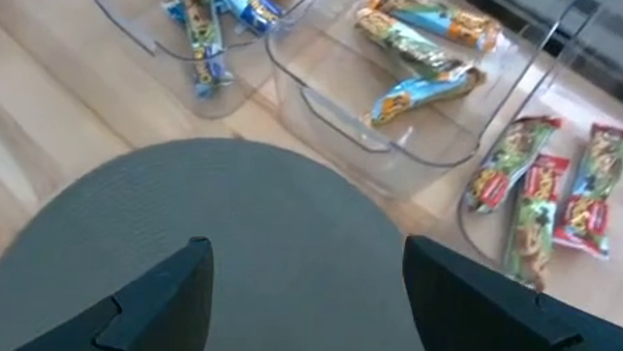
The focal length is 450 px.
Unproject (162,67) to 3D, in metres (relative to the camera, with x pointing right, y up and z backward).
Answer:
(-0.145, 0.104, -0.434)

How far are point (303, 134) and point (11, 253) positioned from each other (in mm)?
267

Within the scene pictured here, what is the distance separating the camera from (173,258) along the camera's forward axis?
3.57 inches

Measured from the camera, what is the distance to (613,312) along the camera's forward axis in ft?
1.240

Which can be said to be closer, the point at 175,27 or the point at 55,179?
the point at 55,179

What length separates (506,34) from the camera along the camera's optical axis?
476 millimetres

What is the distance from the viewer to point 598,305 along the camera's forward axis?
379 mm

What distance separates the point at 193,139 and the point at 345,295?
0.190 meters

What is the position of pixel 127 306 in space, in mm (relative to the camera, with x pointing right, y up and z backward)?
(-28, -20, -68)

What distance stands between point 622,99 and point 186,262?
19.47 inches

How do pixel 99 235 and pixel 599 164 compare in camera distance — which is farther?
pixel 599 164

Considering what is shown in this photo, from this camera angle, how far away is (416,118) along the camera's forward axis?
0.432m

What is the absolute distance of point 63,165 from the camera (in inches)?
15.25

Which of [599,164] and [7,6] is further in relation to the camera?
[7,6]

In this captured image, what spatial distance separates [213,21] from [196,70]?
5.1 cm

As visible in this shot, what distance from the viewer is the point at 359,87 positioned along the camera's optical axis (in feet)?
1.445

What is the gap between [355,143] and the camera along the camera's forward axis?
1.372 feet

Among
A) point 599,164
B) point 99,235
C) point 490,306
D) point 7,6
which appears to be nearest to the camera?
point 490,306

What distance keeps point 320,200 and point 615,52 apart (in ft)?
1.006

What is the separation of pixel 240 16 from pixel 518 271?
0.333 m

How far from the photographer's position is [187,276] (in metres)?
0.080

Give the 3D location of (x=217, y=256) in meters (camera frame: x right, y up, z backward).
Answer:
(-0.078, -0.066, -0.367)

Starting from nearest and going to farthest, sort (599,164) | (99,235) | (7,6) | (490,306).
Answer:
(490,306), (99,235), (599,164), (7,6)
